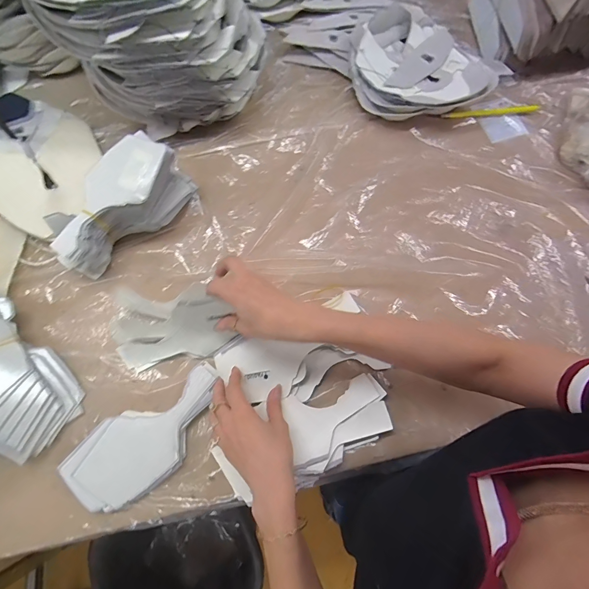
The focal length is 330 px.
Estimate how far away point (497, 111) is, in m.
0.583
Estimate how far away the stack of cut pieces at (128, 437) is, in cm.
42.5
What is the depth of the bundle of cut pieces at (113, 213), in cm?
48.4
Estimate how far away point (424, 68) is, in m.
0.564
